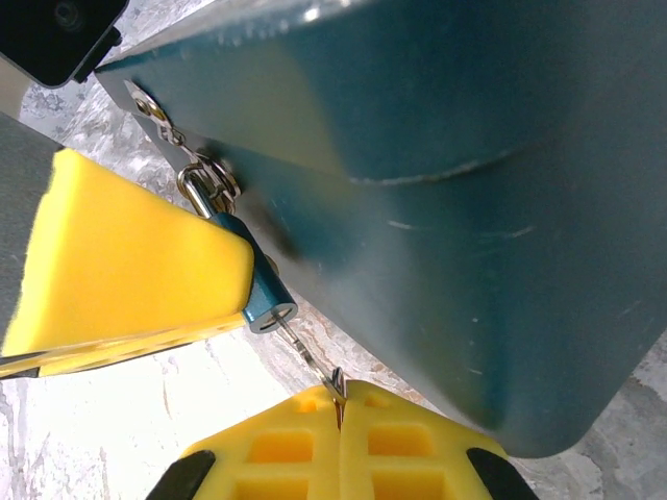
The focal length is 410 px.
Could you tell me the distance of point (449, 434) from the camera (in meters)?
0.067

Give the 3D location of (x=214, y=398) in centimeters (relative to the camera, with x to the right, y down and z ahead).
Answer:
(-6.1, 7.5, 20.3)

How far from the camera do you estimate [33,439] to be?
284 mm

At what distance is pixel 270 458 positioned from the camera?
73 mm

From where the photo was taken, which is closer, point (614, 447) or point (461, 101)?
point (461, 101)

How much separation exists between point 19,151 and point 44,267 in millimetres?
20

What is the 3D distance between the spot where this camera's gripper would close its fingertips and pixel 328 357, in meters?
0.083

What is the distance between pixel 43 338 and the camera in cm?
6.6

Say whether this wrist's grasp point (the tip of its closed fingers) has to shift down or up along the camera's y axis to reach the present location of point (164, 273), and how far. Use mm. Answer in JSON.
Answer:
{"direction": "up", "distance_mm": 31}

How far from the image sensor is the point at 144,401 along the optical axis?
9.18 inches

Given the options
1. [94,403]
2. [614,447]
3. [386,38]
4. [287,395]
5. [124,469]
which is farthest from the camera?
[94,403]

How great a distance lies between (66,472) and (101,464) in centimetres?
3.7

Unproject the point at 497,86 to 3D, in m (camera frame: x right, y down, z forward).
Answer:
(0.016, -0.016, 0.041)

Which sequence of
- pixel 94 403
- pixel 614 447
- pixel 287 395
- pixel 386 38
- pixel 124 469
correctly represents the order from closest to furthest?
pixel 386 38 < pixel 614 447 < pixel 287 395 < pixel 124 469 < pixel 94 403

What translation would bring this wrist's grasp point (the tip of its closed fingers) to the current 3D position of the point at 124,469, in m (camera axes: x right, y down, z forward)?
(-0.116, 0.084, 0.126)

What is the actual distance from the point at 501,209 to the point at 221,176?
0.230 feet

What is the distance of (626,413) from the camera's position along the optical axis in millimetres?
113

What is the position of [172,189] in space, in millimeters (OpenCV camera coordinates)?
(-128, -48, 319)

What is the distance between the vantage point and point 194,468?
0.060 meters

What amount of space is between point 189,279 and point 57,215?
2.4cm

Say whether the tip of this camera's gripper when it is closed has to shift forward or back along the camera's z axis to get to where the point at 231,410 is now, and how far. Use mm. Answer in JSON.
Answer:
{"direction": "forward", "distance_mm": 100}

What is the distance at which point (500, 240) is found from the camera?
54mm

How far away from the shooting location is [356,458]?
6.1 cm

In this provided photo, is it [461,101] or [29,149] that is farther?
[29,149]

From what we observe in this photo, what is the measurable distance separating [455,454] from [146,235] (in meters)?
0.064

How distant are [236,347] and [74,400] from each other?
0.152m

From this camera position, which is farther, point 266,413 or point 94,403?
point 94,403
